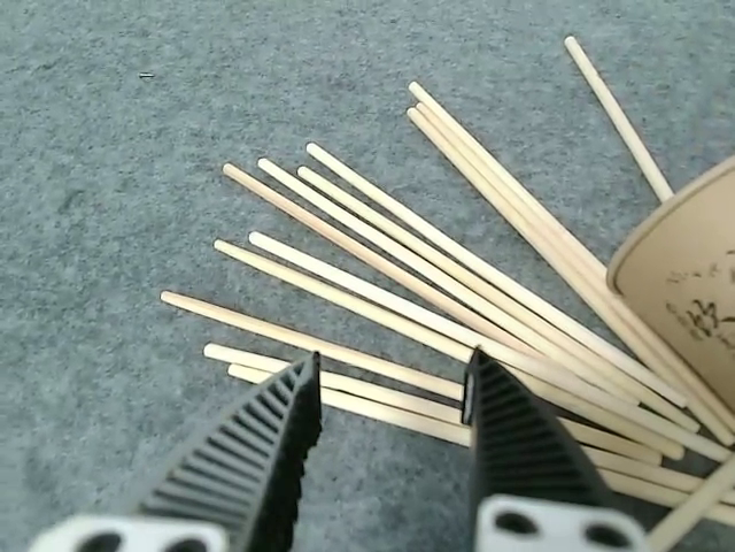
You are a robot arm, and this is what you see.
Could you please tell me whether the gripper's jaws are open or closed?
The gripper's jaws are open, with a gap between them.
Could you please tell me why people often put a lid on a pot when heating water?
A lid keeps the heat in, so the water boils sooner.
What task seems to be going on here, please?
Picking up thin wooden sticks
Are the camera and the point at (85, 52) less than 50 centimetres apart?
yes
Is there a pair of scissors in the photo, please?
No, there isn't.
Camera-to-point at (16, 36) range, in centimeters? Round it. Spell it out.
thirty-five centimetres
